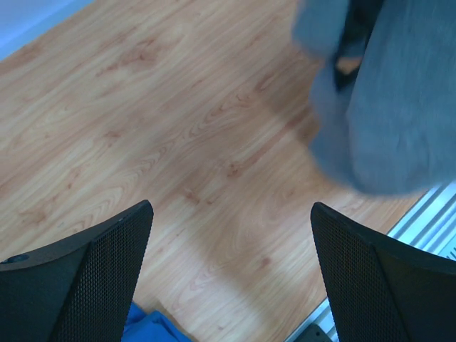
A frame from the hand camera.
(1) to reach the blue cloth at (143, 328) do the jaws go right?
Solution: no
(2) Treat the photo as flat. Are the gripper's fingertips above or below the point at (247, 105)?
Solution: below
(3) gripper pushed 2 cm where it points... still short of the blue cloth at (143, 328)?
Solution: no
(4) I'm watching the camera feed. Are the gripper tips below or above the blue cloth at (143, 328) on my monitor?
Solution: above
